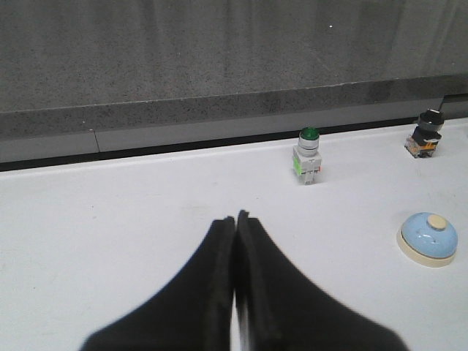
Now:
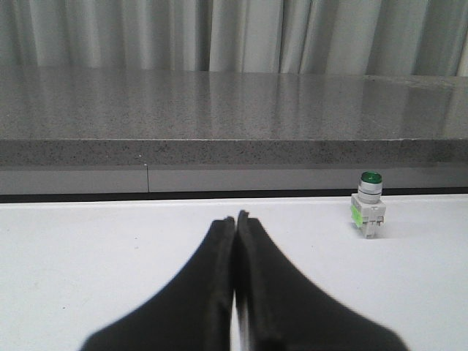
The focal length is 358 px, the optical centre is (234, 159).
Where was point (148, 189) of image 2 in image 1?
[97, 150]
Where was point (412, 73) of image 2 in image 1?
out of view
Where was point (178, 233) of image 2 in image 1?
[133, 197]
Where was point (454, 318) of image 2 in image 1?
[370, 257]
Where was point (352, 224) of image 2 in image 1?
[293, 171]
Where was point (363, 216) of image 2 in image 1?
[301, 168]
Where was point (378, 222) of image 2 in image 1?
[315, 171]
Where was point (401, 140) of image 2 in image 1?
[341, 84]
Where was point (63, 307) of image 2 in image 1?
[34, 287]
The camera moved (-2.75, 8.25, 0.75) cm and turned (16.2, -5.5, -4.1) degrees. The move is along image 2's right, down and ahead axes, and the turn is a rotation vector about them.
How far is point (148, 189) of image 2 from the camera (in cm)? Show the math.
In image 1: (97, 150)
Lens distortion: small
Without the rotation = (97, 150) rotated by (-16.2, 5.5, 4.1) degrees = (129, 243)
Disparity in y = 243 - 189 = 54 px
Pixels from centre = 243 - 159 = 84 px
Depth = (focal length * move down - pixels from centre * move ahead) / disparity = (358 * 8.25 - 84 * 0.75) / 54 = (2953.5 - 63) / 54 = 2890.5 / 54 = 53.5 cm
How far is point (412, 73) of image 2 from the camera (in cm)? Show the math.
In image 1: out of view, so can't triangulate
Depth ≈ 120.7 cm
